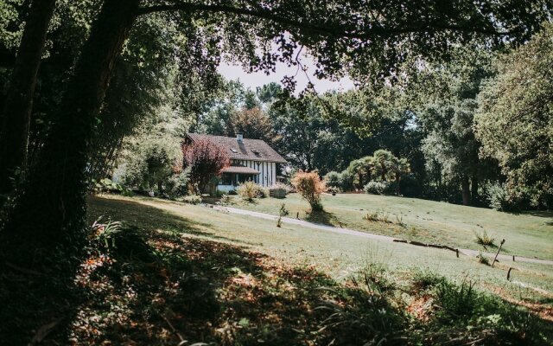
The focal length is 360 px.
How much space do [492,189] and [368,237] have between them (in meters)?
27.5

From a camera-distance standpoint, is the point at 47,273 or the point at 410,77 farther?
the point at 410,77

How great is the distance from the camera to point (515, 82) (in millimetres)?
17859

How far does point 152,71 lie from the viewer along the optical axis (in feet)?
57.5

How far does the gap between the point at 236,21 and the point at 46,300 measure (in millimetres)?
7293

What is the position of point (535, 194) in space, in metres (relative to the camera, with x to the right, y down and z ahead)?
(15.25, 1.25, 21.28)

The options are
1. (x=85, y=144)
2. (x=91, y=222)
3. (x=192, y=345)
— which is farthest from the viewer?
(x=91, y=222)

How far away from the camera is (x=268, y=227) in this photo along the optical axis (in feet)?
59.0

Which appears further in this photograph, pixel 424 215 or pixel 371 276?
pixel 424 215

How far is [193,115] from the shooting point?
438 inches

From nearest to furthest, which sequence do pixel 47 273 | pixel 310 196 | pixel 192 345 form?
pixel 192 345, pixel 47 273, pixel 310 196

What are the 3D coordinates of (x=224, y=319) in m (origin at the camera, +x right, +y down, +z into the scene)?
(-0.58, 1.63, 4.02)

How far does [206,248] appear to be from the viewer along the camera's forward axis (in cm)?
756

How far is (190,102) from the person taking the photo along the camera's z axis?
10.8 m

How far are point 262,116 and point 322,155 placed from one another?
14.2m

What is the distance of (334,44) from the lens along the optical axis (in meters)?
7.53

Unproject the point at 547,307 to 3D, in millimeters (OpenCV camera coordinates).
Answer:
(5789, 2871, 7719)

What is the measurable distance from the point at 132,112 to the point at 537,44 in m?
19.1

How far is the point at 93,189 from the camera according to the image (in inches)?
714

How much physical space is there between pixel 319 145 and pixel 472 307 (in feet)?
224

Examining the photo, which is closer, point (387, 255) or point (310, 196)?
point (387, 255)

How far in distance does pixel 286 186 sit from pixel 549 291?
32484 mm

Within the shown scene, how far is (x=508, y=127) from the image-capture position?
59.5 ft
